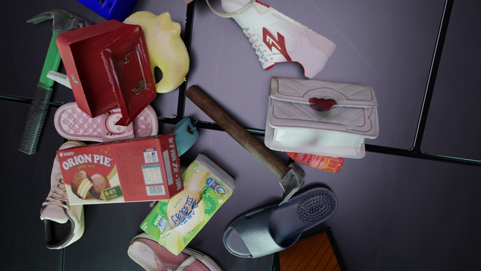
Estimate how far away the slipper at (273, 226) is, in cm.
72.3
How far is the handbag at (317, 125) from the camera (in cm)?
65.3
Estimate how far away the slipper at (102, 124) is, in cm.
72.3
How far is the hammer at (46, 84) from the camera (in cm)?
73.4
